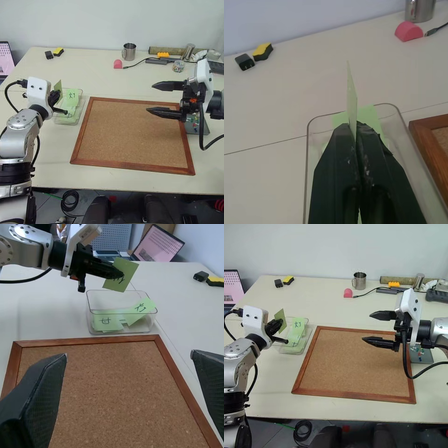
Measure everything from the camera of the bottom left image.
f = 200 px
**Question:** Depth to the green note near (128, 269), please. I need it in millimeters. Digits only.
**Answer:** 392

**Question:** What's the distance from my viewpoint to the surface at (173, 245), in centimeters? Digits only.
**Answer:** 97.3

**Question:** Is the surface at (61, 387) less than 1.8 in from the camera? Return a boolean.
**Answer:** False

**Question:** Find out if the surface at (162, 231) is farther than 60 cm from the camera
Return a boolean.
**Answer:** True

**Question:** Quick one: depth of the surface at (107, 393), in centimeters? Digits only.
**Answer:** 30.0

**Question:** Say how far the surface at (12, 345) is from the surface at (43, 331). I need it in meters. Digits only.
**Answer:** 0.068

